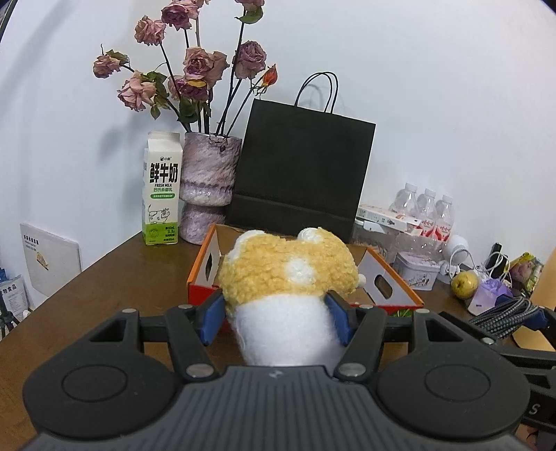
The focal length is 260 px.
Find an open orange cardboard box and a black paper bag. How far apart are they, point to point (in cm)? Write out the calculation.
Open orange cardboard box: pixel (389, 278), depth ≈ 43.6 cm
Black paper bag: pixel (299, 173), depth ≈ 50.9 cm
Gap across the image ≈ 25.6 cm
Depth gap = 50.9 - 43.6 = 7.3 cm
Straight-line distance = √(gap across the image² + depth gap²) = √(25.6² + 7.3²) = 26.6 cm
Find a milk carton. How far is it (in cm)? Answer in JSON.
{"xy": [162, 189], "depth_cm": 48.5}
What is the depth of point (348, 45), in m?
0.507
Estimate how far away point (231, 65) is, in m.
0.533
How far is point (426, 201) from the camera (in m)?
0.598
